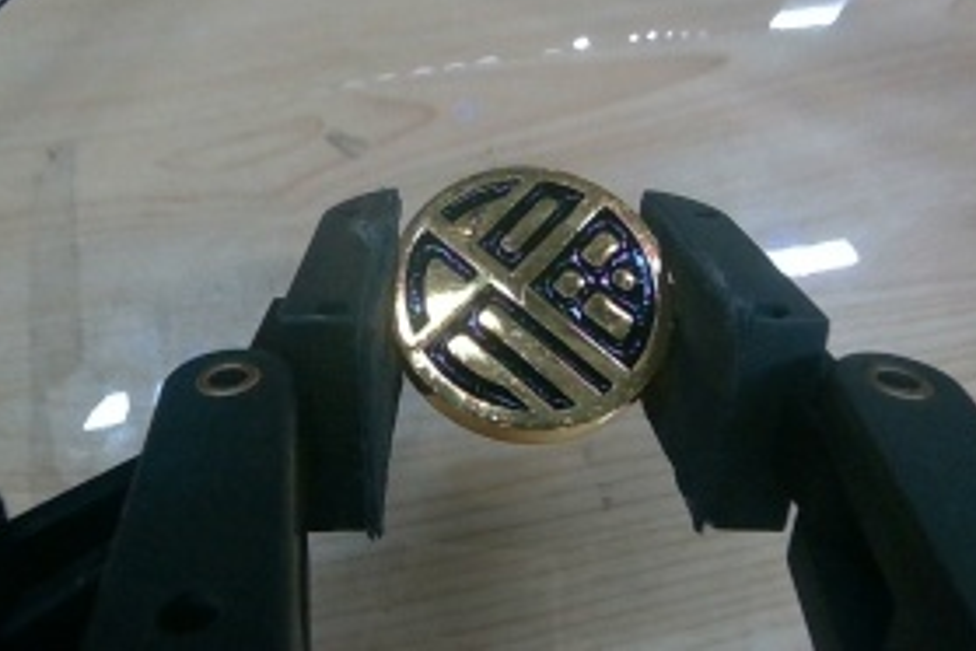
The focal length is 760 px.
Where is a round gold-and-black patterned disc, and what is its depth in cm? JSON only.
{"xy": [533, 320], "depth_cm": 8.9}
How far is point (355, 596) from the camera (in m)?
0.127
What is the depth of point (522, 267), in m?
0.092
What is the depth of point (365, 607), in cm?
12.6
